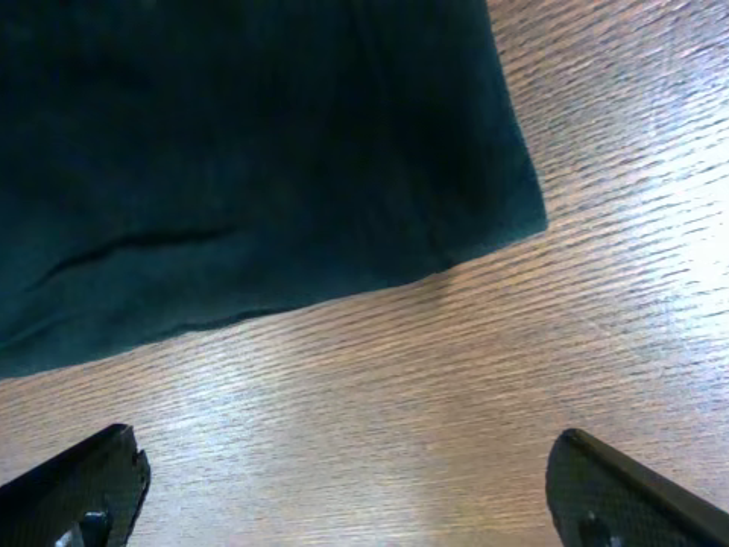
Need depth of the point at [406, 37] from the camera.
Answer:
9.4 cm.
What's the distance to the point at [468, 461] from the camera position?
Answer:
15.7 cm.
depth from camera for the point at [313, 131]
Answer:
10.7 cm.
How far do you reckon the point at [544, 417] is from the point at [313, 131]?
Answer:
10.1 cm.
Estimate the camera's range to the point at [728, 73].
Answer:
9.1 cm.
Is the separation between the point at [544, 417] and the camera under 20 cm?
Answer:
Yes.
